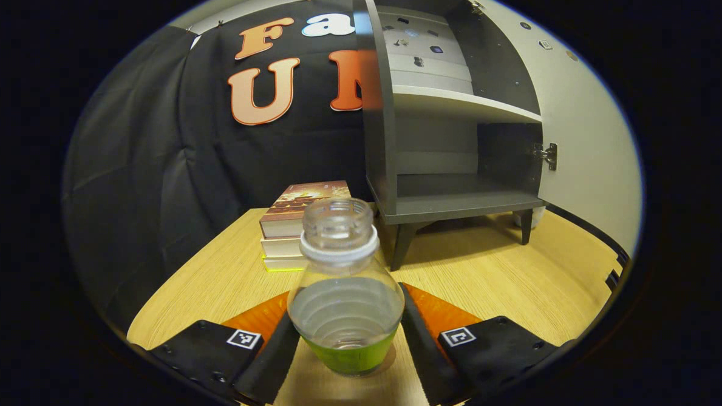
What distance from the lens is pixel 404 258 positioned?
1.188ft

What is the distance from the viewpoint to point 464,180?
0.451 m

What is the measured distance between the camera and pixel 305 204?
0.358m

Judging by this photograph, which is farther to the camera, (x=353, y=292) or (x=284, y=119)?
(x=284, y=119)

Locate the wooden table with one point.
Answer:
[509, 284]

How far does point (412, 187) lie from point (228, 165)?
30.15 inches

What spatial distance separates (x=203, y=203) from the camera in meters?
0.661

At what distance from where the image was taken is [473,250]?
0.357m

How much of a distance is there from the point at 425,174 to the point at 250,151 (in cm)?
67.3

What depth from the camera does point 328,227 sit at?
0.083 m

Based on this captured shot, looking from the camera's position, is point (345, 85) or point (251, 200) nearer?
point (345, 85)

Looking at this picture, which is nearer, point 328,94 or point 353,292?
point 353,292

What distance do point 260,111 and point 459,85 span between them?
2.410 ft

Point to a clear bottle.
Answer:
(345,301)

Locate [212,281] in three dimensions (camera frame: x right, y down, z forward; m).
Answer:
(-0.290, 0.180, 0.271)

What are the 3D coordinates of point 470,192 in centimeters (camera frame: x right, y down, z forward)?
(22.7, -2.4, 35.5)

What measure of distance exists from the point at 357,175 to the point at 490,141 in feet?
1.593

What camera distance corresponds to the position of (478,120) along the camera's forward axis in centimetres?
41.4

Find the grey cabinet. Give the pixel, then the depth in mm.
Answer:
[448, 133], 493 mm

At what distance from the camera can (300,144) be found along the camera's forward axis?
678 mm
